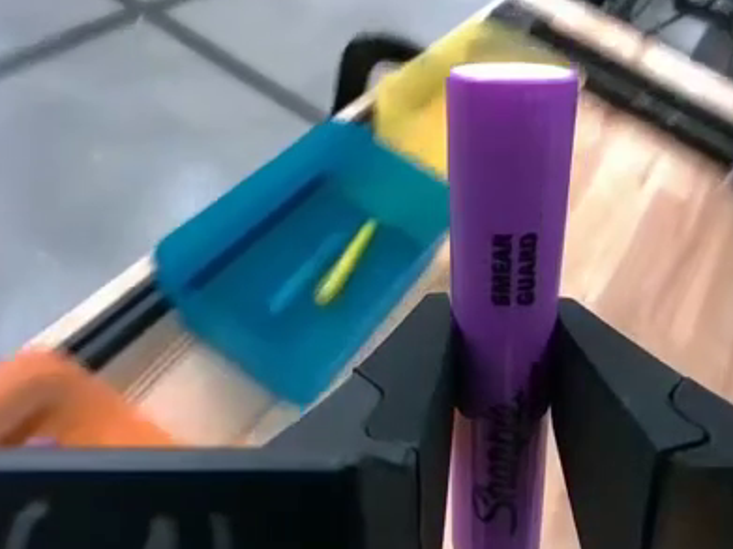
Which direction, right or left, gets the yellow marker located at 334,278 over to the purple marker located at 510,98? Right
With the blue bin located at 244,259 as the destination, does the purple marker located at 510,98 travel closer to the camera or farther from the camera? Farther
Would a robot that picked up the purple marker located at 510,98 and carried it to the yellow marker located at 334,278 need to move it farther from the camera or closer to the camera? Farther
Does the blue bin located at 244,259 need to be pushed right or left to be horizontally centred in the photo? Right
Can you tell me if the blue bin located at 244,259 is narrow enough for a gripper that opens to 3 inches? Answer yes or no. No
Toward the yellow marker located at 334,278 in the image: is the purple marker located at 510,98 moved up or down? Down
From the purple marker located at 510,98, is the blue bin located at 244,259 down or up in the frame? Down
